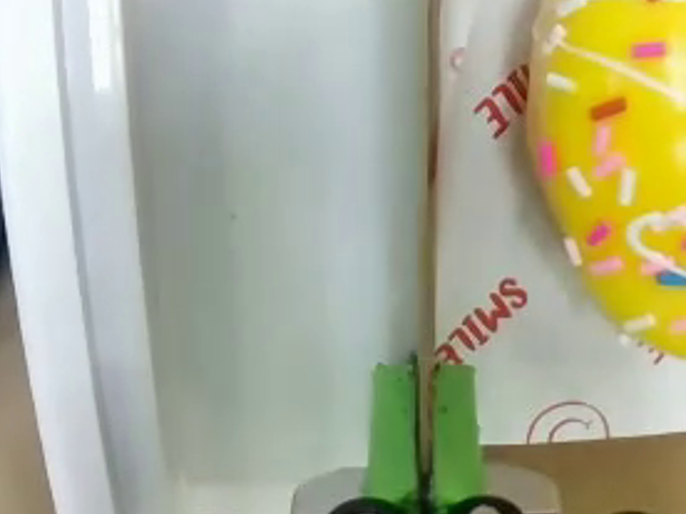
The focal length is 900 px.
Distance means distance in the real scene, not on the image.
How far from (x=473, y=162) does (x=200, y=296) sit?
4.9 cm

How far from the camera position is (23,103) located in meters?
0.113

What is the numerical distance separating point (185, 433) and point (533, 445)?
66mm

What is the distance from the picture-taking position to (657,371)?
16.7 centimetres

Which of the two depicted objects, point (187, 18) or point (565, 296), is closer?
point (187, 18)

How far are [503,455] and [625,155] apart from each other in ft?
0.230

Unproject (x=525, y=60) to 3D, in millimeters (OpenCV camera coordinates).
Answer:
(29, -31, 140)

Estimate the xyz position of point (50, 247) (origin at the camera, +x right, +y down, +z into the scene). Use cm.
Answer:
(-4.0, -0.1, 11.9)

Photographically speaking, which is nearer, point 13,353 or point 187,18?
point 187,18

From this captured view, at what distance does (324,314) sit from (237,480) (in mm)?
35

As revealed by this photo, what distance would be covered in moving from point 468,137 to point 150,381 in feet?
0.207

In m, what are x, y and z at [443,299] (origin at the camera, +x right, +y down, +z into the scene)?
(0.017, 0.007, 0.153)

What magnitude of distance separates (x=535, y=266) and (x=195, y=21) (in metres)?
0.072

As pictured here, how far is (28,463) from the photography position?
157 millimetres

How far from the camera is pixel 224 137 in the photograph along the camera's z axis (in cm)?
13.2

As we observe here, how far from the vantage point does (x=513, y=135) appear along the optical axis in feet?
0.474

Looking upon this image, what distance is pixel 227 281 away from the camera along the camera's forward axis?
141mm

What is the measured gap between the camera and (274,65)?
0.130 meters

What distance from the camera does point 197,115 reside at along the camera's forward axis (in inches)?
5.12

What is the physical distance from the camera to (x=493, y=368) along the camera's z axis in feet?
0.527
